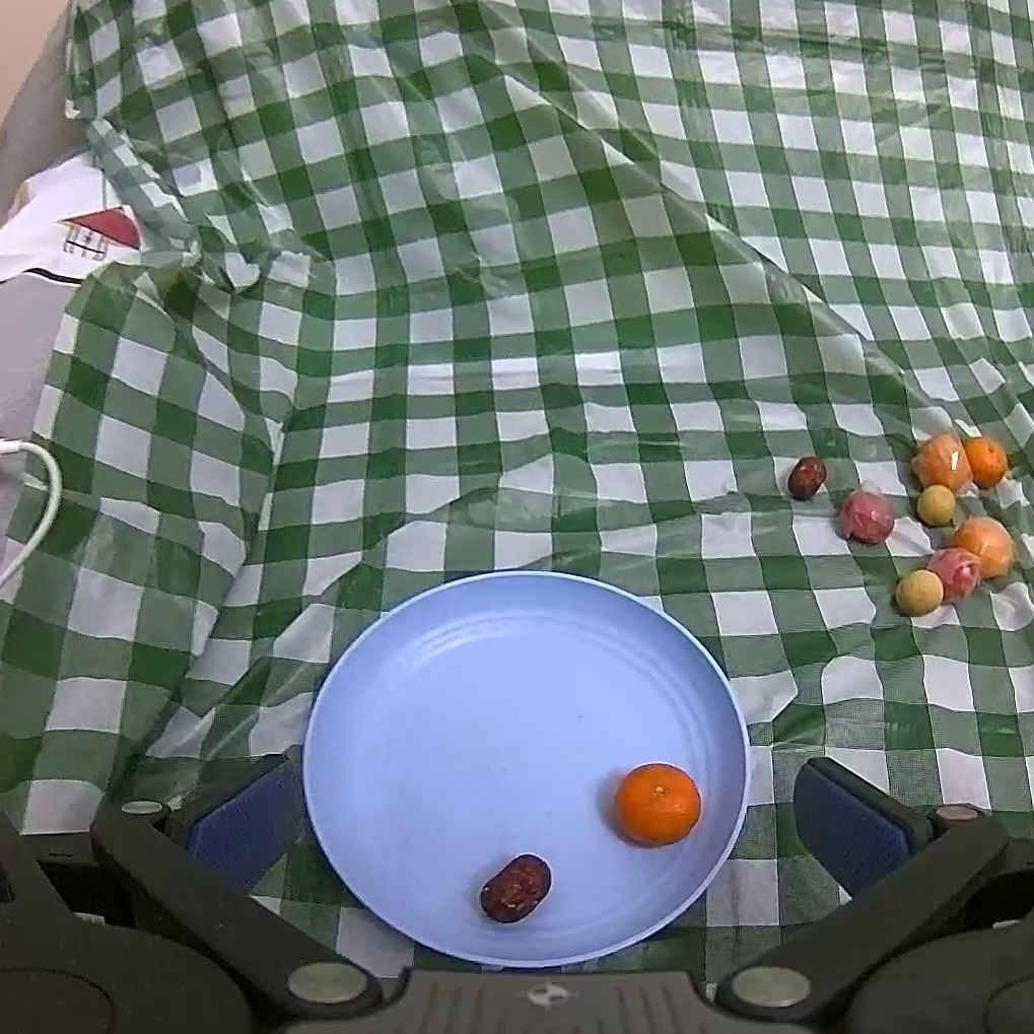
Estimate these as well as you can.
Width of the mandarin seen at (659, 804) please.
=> ~3.8 centimetres
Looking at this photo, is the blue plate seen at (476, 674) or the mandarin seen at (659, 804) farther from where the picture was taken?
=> the blue plate
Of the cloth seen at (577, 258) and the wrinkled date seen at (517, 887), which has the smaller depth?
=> the wrinkled date
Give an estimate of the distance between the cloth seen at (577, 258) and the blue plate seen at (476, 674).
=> ~33.1 centimetres
